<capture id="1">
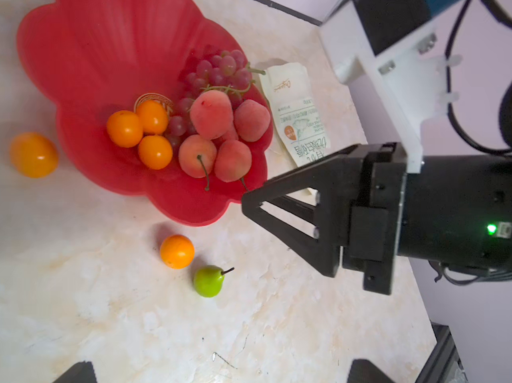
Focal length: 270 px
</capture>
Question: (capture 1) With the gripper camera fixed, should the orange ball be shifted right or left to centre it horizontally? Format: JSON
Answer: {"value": "right"}

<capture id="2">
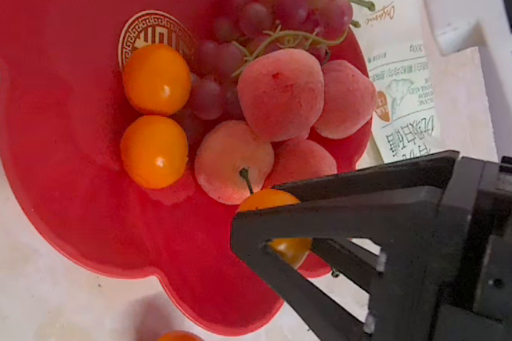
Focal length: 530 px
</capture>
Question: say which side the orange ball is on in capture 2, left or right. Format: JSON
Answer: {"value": "left"}

